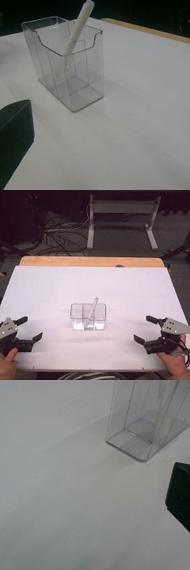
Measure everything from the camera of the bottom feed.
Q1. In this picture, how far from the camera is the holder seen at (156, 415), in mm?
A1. ~196 mm

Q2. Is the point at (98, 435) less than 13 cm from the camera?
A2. No

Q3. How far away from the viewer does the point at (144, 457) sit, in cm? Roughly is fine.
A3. ~24 cm

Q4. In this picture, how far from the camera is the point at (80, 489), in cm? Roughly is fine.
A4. ~20 cm

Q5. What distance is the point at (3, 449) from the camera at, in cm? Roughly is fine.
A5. ~23 cm

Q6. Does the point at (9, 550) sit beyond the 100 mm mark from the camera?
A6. Yes

